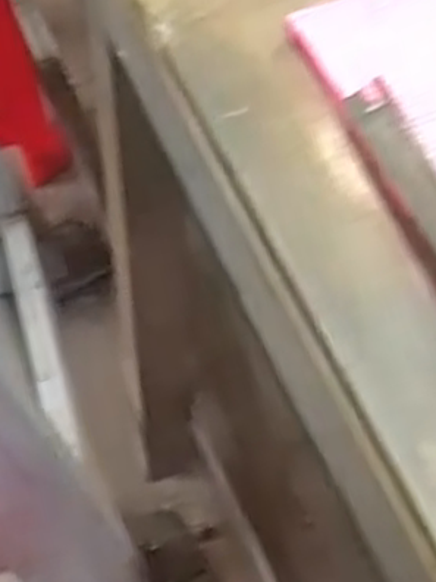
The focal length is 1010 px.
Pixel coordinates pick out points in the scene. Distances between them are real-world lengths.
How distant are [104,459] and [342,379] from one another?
2.738ft

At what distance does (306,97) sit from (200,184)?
0.07 m

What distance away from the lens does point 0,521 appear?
0.87 meters

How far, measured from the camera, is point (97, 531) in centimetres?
93.1

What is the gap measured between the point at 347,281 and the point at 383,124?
0.07 m

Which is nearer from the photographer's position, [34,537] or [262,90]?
[262,90]

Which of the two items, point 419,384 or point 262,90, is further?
point 262,90

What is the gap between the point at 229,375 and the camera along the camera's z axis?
3.675 feet

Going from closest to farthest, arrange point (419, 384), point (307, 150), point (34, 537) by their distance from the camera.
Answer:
point (419, 384), point (307, 150), point (34, 537)

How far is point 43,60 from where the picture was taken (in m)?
1.28

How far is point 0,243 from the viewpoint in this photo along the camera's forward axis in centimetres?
110.0

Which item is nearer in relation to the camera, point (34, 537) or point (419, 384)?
point (419, 384)

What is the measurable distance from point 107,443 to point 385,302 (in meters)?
0.82

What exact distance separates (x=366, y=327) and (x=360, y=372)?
2.1cm

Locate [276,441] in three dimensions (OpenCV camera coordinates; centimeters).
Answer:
(6.5, 16.6, 113.6)

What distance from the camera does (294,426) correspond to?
3.703ft

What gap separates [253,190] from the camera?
1.421ft

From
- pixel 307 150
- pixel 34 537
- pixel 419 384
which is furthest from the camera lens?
pixel 34 537

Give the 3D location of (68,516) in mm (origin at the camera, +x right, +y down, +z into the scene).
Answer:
(-131, 196, 897)

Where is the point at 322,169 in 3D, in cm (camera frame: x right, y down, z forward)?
(4.5, -5.2, 43.5)

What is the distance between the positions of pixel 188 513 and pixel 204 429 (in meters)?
0.14

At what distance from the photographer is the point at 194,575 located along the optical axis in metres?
1.04

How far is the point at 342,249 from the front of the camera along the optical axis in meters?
0.41
